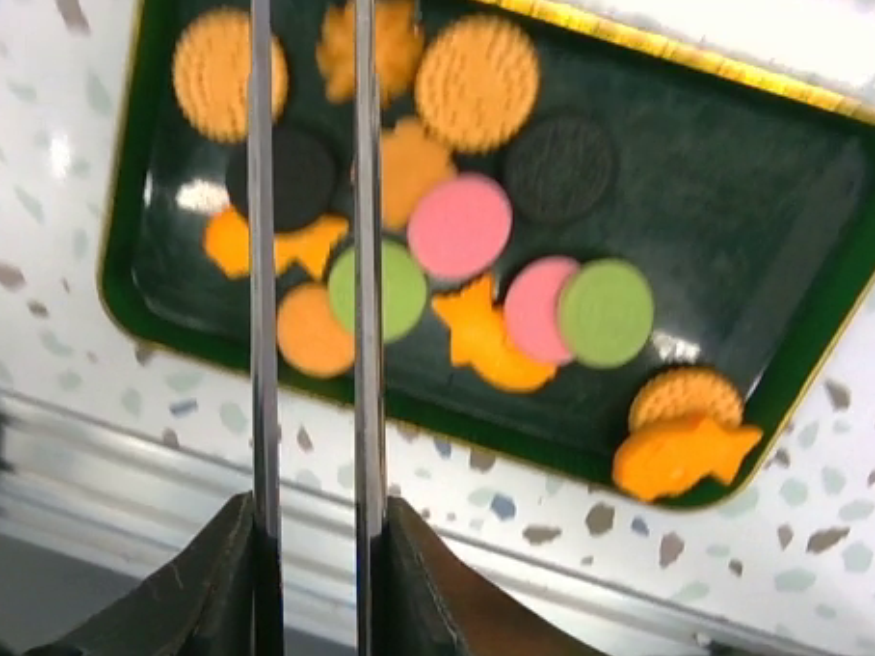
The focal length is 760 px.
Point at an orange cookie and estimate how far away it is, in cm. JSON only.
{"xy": [478, 74], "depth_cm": 29.6}
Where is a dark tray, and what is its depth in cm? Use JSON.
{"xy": [758, 201], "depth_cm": 31.4}
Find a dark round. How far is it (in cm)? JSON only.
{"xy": [559, 166], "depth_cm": 30.3}
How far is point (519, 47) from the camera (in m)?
0.290
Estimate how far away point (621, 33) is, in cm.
27.8
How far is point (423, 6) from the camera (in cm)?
29.9
